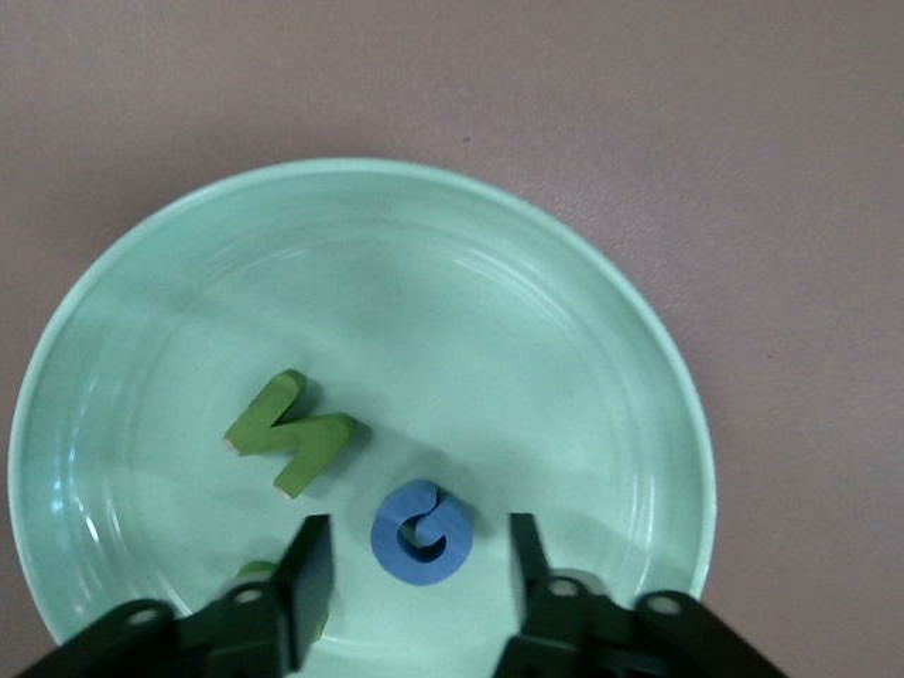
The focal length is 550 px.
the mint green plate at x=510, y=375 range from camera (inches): 6.6
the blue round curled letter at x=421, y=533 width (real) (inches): 1.2
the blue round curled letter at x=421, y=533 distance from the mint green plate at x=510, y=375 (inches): 2.2
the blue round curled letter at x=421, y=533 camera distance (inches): 6.7
